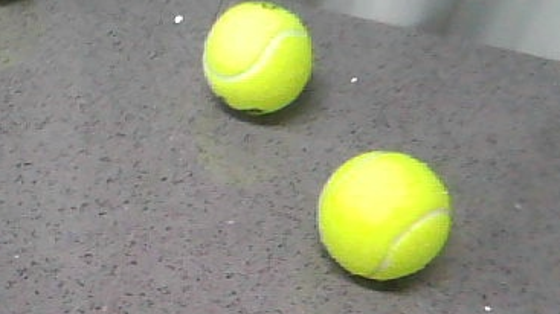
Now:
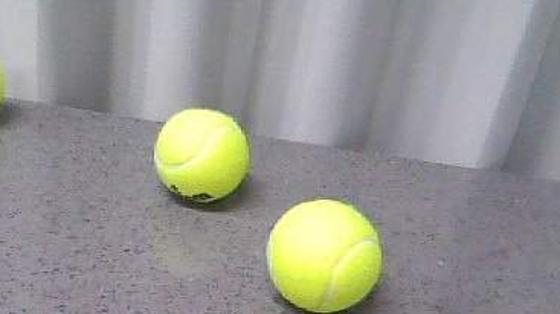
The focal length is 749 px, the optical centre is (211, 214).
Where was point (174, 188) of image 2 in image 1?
[223, 99]
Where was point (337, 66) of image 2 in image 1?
out of view
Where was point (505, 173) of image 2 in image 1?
out of view
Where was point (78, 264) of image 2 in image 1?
[109, 196]
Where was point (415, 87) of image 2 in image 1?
out of view
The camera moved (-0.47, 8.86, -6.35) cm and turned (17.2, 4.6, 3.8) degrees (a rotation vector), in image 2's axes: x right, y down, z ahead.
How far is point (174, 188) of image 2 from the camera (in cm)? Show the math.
Match in image 1: (223, 99)
Lens distortion: small
With the camera's turn undone = (223, 99) rotated by (-17.2, -4.6, -3.8) degrees = (162, 327)
Shift in y = 327 - 188 = 139 px
Pixels from centre = 327 - 214 = 113 px
Depth = (focal length * move down - pixels from centre * move ahead) / shift = (749 * 8.86 - 113 * (-6.35)) / 139 = (6636.14 - (-717.55)) / 139 = 7353.69 / 139 = 52.9 cm
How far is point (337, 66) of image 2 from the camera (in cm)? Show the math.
Match in image 1: out of view, so can't triangulate
Estimated depth ≈ 64.3 cm
